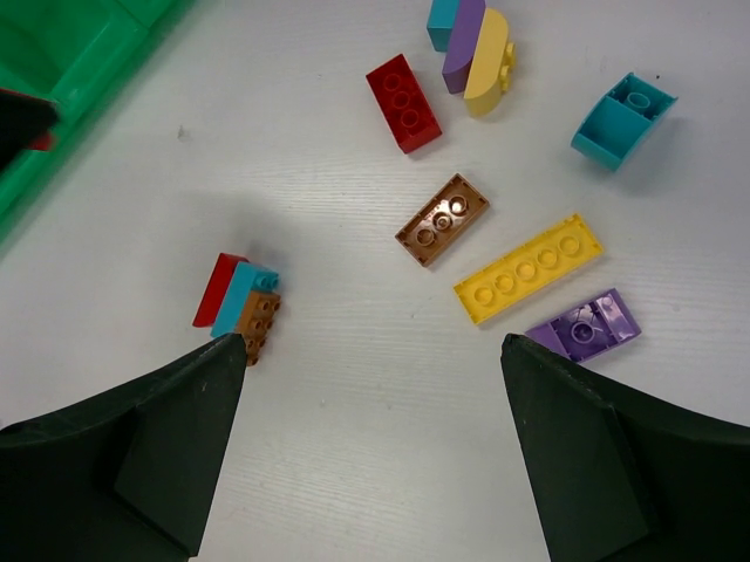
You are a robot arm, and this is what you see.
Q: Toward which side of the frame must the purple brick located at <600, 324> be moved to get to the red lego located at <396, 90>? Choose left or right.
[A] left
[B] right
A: [A]
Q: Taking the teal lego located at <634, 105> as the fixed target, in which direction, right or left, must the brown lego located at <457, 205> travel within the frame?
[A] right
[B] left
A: [A]
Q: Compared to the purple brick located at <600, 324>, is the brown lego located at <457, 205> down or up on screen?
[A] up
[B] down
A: [A]
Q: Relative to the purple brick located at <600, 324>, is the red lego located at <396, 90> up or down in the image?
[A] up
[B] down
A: [A]
